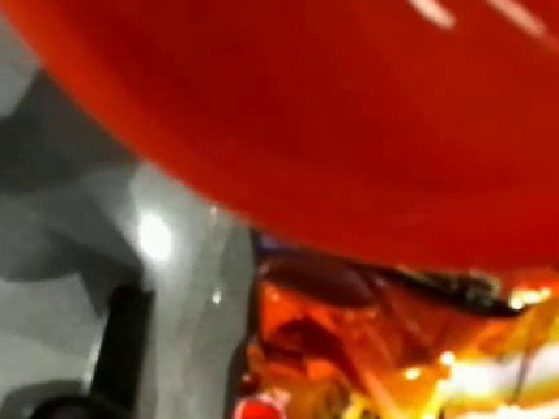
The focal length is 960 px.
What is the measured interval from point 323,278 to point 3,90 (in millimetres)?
54

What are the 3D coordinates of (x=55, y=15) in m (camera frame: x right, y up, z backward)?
(-0.016, 0.014, -0.070)

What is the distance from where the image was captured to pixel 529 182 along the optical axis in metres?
0.103

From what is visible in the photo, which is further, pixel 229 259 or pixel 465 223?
pixel 229 259

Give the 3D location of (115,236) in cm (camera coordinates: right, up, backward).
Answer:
(-2.6, -0.4, -15.2)

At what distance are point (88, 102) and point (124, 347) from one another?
6.7 centimetres

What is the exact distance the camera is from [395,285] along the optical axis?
5.61 inches

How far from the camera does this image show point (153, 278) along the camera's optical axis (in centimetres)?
16.2

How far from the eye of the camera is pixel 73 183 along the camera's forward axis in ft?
0.466

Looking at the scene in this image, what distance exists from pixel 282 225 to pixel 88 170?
6.4cm

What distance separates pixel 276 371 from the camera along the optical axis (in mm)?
152

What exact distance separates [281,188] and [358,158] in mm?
14

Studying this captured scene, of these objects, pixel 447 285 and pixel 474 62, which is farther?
pixel 447 285

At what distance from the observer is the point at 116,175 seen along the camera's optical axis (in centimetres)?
14.4

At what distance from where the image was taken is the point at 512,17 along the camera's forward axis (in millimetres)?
116

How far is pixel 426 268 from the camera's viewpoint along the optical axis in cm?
9.4

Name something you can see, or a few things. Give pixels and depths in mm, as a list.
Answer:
- red bowl [447, 25]: 114 mm

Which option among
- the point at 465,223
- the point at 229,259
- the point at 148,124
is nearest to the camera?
the point at 148,124
